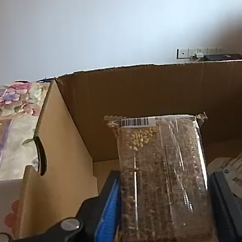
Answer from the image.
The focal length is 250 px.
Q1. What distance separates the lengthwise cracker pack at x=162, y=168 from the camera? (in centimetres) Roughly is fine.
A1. 11 cm.

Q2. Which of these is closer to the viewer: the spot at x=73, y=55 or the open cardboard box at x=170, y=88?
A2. The open cardboard box at x=170, y=88.

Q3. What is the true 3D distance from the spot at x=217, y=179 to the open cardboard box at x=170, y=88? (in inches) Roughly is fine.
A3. 7 in.

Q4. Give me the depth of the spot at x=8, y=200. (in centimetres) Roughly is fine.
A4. 28 cm.

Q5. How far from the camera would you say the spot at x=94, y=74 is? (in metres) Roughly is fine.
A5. 0.26 m.

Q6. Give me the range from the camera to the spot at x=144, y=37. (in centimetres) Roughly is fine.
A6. 180 cm.

